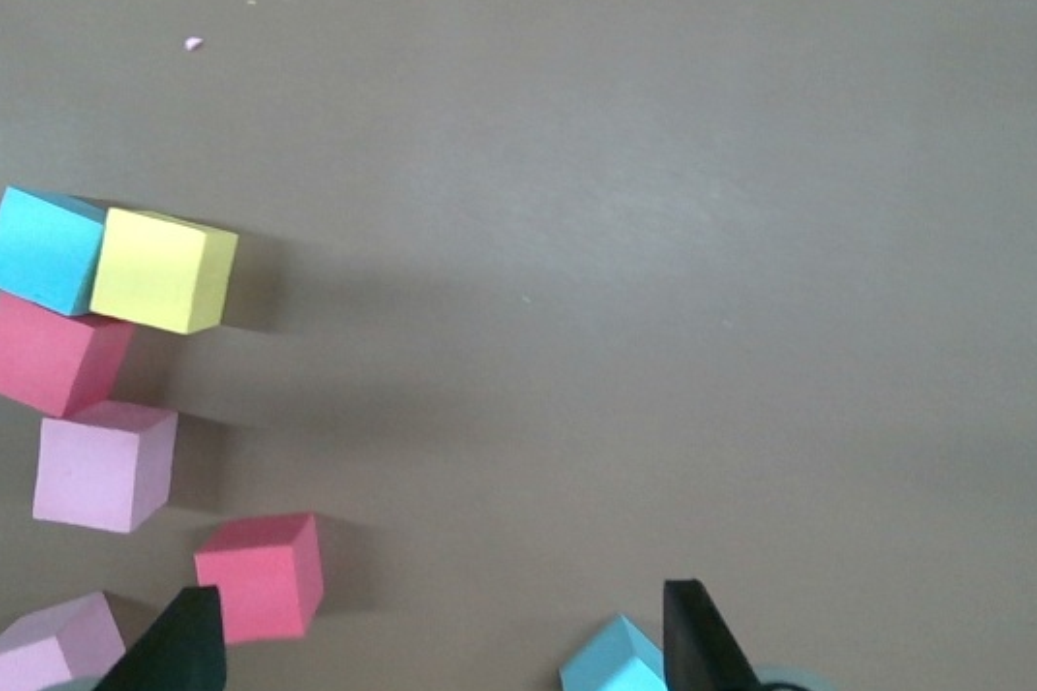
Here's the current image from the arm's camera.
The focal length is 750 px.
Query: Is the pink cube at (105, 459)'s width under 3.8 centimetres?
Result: No
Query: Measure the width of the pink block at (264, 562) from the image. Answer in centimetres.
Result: 6.8 centimetres, roughly.
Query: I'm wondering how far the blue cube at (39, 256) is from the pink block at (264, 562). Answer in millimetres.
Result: About 224 millimetres.
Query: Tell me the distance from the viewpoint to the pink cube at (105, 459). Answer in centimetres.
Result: Around 44.8 centimetres.
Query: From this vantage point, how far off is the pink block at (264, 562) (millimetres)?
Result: Roughly 454 millimetres from the viewpoint.
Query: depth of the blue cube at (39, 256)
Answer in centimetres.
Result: Depth: 43.2 centimetres.
